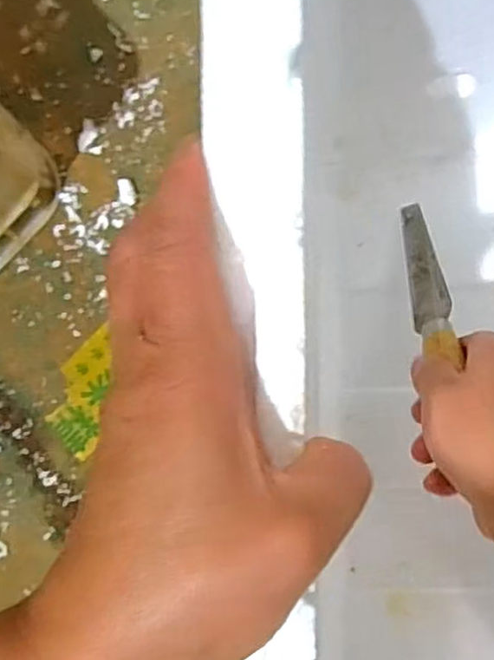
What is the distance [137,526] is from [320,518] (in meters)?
0.043

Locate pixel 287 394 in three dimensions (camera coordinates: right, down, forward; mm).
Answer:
(11, 17, 174)

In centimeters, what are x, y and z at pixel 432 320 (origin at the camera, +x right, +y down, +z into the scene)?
(10.7, -0.5, 37.4)

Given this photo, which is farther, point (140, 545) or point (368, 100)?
point (368, 100)

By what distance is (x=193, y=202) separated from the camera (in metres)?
0.184

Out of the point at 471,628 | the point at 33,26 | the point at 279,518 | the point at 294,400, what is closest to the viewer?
the point at 279,518

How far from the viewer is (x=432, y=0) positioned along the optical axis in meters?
0.307

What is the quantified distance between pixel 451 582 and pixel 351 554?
0.232 feet

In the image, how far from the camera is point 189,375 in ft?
0.525

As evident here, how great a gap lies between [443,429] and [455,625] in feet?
0.717

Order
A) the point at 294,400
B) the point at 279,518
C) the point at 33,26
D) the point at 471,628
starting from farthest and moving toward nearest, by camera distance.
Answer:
the point at 33,26
the point at 471,628
the point at 294,400
the point at 279,518

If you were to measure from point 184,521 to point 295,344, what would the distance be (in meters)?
0.054

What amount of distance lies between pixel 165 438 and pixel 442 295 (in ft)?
0.864

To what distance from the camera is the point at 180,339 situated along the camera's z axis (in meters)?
0.165

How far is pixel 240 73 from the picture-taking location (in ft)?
0.622

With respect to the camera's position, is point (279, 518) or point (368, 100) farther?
point (368, 100)

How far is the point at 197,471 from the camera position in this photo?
0.507 ft

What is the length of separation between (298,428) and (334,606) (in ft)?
1.026

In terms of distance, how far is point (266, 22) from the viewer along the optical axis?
18.8 centimetres

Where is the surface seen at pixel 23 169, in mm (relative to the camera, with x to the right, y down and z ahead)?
(-150, -107, 478)

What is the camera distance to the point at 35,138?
1.708 feet

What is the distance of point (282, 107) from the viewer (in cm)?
18.4

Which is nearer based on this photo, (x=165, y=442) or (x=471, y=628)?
(x=165, y=442)
